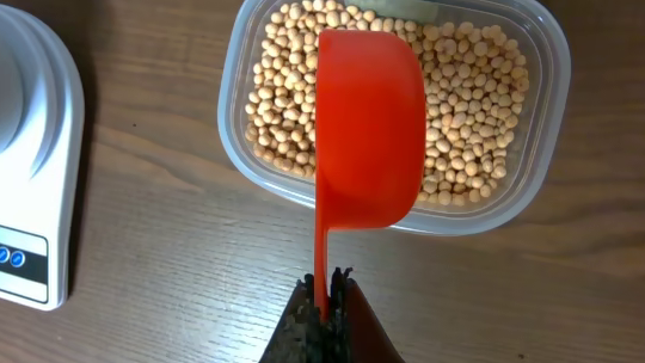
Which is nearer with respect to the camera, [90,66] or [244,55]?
[244,55]

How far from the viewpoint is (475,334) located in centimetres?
25.5

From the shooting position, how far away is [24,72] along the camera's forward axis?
24.9cm

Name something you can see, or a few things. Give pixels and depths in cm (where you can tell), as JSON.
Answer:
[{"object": "clear tub", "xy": [540, 139]}, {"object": "red scoop", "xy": [369, 128], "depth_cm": 9.1}, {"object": "tan beans", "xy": [474, 91], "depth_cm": 20.1}, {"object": "rectangular tub", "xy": [548, 115], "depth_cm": 17.1}]

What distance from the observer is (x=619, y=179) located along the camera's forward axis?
0.235m

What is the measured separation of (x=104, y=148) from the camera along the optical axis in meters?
0.291

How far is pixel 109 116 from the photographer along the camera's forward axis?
288 mm

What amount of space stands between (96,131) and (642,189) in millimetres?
371

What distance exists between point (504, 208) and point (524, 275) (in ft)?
0.309

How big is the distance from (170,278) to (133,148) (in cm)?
10.2

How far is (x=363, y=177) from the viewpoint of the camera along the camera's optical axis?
0.091 m

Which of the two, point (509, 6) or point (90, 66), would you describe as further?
point (90, 66)

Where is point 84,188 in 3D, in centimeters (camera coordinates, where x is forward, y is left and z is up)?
(29.6, 18.5, -0.5)

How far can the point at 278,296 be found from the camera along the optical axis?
0.906 ft

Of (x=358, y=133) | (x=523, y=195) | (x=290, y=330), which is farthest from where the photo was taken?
(x=523, y=195)

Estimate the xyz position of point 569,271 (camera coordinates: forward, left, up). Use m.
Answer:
(0.243, -0.153, -0.056)

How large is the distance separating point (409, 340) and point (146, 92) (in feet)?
0.841

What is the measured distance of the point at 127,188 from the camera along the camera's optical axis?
290 mm
